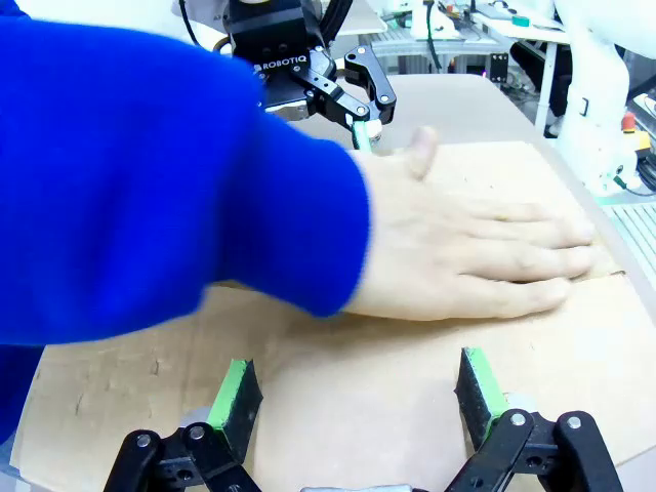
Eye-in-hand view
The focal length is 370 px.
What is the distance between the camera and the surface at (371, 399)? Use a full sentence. The camera sees the surface at (371, 399) at a depth of 136 millimeters.
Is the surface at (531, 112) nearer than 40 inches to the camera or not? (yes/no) no
